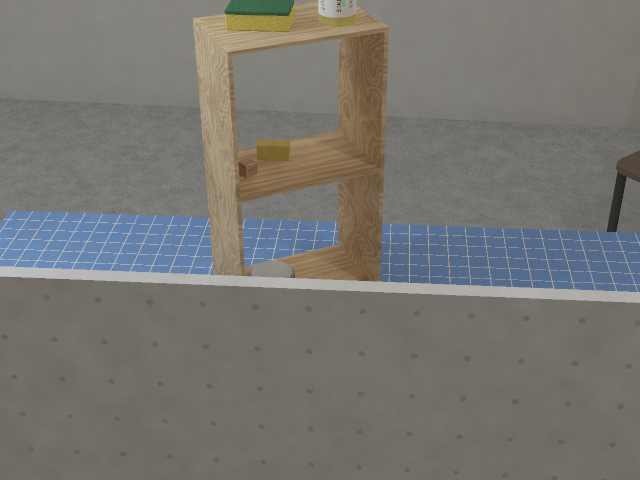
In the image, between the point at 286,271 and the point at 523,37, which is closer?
the point at 286,271

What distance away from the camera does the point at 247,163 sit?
1575mm

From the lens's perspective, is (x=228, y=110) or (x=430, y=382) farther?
(x=228, y=110)

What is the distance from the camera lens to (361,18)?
4.970 feet

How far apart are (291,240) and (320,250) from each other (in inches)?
3.10

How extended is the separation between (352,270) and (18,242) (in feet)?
2.276

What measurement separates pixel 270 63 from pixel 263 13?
8.593 ft

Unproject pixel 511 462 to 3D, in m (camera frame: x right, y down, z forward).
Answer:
(0.230, 0.267, 1.112)

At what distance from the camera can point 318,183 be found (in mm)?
1570

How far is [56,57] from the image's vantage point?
4147 millimetres

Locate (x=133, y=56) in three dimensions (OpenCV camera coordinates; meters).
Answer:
(-0.825, -0.812, 4.096)

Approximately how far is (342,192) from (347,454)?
75.3 centimetres

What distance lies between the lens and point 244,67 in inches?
159.65

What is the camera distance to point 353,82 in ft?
5.357

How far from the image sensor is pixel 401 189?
3.514m

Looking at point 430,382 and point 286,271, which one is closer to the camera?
point 430,382

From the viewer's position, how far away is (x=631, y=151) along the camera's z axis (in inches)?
148.66
